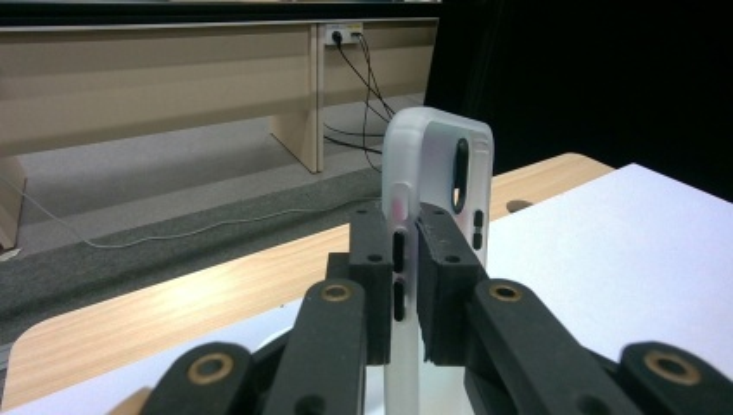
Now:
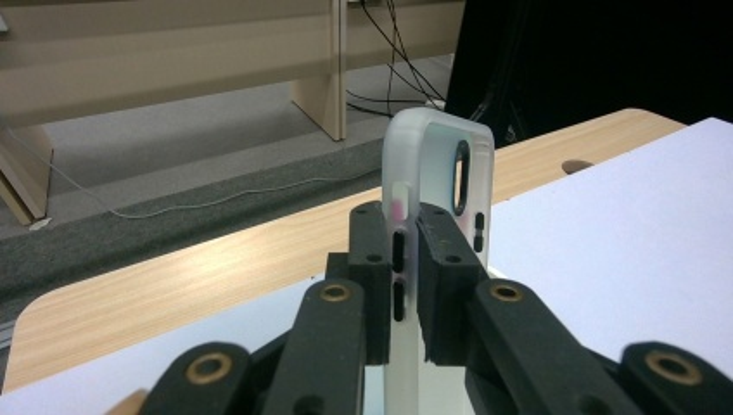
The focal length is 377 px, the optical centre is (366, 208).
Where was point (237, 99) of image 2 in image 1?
[217, 131]
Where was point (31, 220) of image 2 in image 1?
[2, 250]
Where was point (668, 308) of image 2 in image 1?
[578, 328]
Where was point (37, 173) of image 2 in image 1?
[8, 203]
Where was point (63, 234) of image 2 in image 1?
[32, 265]
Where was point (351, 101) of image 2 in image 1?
[328, 134]
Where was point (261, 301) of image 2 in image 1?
[237, 327]
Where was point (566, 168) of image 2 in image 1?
[509, 207]
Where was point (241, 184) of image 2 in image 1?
[218, 214]
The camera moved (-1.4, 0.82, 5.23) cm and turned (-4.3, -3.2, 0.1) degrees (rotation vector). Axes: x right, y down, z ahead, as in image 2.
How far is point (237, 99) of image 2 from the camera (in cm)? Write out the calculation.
Same point in image 1: (217, 131)
Lens distortion: small
Corrected for the turn = (217, 131) rotated by (4.3, 3.2, -0.1) degrees = (238, 103)
Disparity in y = 103 - 99 = 4 px, too small to triangulate
Estimated depth ≈ 211.6 cm
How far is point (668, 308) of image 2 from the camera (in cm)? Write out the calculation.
Same point in image 1: (578, 328)
Lens distortion: small
Corrected for the turn = (578, 328) rotated by (4.3, 3.2, -0.1) degrees = (602, 301)
Disparity in x = 602 - 668 = -66 px
Pixels from centre = 602 - 366 = 236 px
Depth = (focal length · move right - pixels from centre · move ahead) / disparity = (377 · (-1.4) - 236 · 5.23) / (-66) = (-527.8 - 1234.28) / (-66) = -1762.08 / (-66) = 26.7 cm
